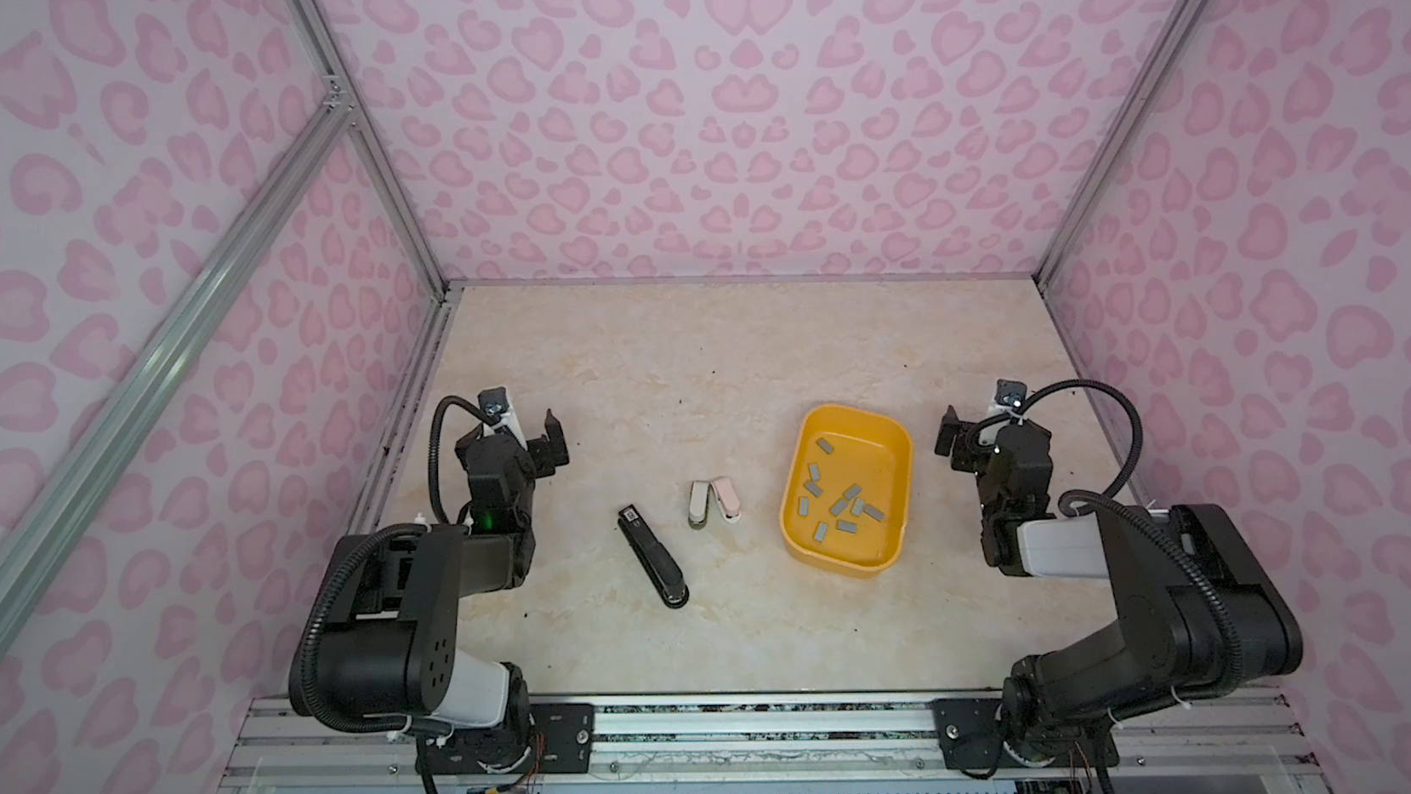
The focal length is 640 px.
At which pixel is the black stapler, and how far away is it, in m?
(662, 568), 0.848 m
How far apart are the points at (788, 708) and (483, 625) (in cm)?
40.7
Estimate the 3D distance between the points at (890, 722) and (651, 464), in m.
0.47
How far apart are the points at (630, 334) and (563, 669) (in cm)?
55.4
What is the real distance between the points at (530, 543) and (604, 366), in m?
0.42
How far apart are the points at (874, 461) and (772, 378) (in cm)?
21.8
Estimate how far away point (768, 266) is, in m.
1.25
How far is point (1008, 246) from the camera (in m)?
1.22
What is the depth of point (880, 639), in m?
0.82
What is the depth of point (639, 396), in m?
1.07
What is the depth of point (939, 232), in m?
1.19
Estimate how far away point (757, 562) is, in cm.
88.9
